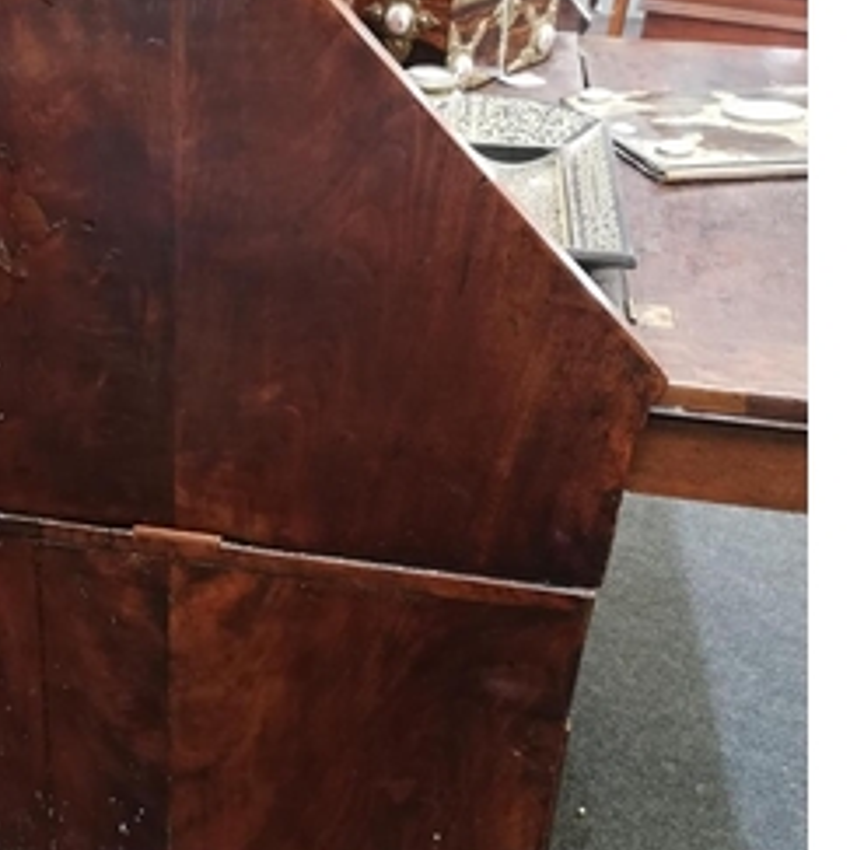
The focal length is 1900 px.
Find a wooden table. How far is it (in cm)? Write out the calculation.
Location: (718, 295)
Opposite edges: (687, 43), (739, 501)
Apparent size = √((739 − 687)² + (501 − 43)²) = 461 px
Physical size ≈ 36.3 cm
Distance = focal length × physical size ÷ apparent size = 1900 × 36.3 ÷ 461 = 149.6 cm
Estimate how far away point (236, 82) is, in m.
1.358
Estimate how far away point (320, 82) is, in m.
1.346
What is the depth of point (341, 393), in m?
1.452
